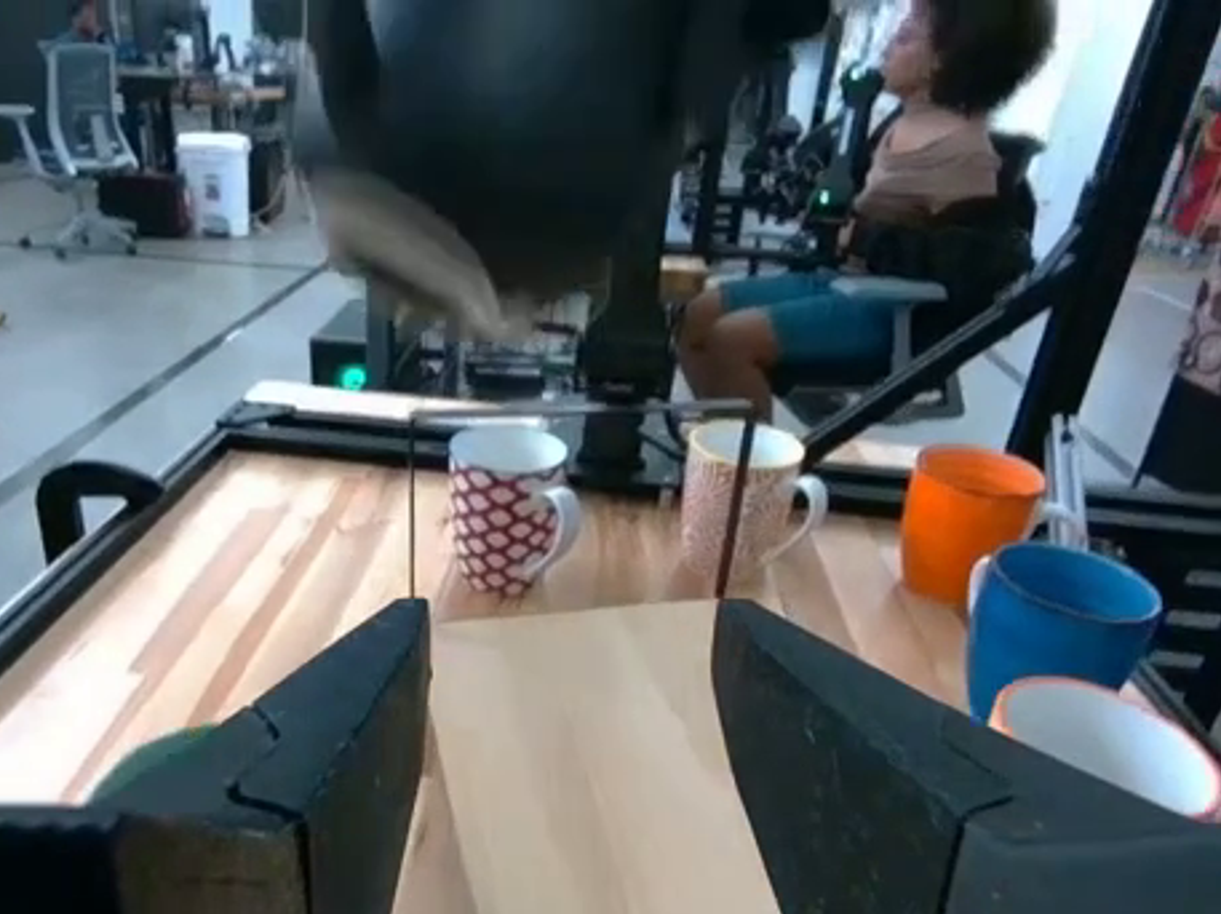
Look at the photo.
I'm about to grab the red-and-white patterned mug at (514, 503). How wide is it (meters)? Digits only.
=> 0.089
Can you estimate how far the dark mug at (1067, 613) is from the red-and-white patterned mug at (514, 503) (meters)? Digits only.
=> 0.331
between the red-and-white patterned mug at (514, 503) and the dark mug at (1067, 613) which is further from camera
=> red-and-white patterned mug
